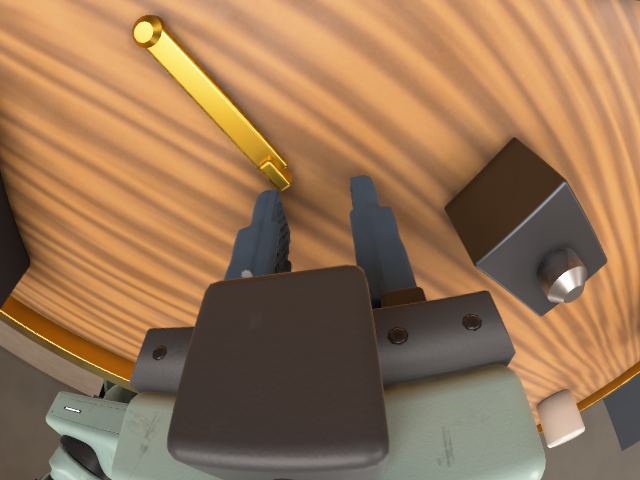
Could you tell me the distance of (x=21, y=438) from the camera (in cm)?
167.7

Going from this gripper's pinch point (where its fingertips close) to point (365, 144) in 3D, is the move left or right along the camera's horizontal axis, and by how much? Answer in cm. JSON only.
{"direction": "right", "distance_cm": 2.3}

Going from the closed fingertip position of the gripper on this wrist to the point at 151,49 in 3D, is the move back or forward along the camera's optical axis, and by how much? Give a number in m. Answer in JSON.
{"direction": "back", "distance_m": 0.047}

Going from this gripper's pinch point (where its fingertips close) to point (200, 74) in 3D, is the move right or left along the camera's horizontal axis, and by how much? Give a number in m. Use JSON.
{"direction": "left", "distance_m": 0.053}

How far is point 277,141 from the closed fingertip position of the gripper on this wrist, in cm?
3.8

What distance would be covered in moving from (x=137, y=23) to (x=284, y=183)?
106 millimetres

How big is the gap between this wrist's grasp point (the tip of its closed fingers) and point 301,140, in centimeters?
3.4

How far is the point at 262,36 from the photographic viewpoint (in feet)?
0.381

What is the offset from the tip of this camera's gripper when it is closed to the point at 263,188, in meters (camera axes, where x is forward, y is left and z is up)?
(0.008, 0.029, 0.011)

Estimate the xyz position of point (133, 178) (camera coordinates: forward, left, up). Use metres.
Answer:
(0.158, 0.108, 0.035)

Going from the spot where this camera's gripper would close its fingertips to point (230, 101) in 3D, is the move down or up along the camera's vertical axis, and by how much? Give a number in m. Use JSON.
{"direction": "up", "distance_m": 0.046}

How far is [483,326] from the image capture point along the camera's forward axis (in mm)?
64

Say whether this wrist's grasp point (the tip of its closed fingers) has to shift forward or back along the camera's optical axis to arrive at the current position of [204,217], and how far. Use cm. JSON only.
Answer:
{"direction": "forward", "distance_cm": 2.0}

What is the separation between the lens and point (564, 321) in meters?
0.265

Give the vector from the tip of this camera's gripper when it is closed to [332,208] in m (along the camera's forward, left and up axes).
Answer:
(0.017, -0.008, 0.001)

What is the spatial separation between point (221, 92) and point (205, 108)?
0.036 ft

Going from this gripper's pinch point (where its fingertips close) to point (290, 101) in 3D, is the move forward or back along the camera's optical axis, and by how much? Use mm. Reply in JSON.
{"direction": "back", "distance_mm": 21}

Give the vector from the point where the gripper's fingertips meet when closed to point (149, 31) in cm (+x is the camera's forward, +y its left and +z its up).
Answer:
(-5.4, 7.4, 7.4)

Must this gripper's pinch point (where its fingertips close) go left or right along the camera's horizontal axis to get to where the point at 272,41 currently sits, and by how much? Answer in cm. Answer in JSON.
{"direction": "left", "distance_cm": 2.0}
